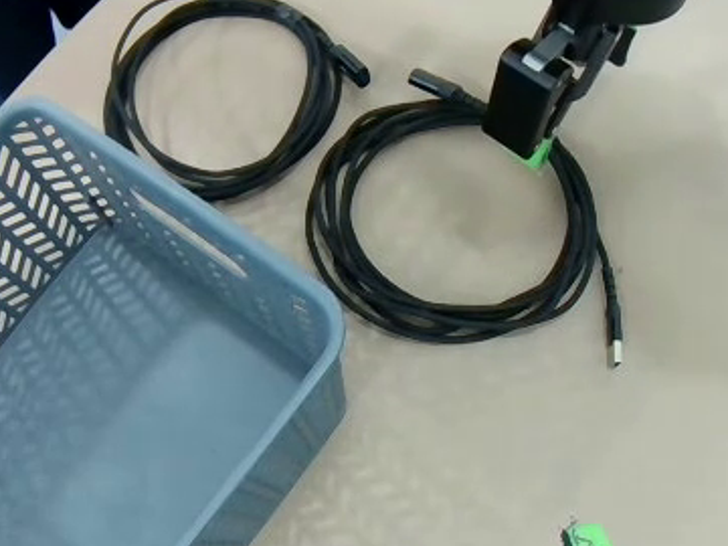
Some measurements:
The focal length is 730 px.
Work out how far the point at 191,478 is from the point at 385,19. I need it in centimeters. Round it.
Roughly 33cm.
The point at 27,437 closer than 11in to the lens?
no
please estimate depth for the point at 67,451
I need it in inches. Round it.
16in from the camera.
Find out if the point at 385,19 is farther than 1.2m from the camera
no
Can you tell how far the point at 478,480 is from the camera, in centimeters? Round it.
38cm or so.
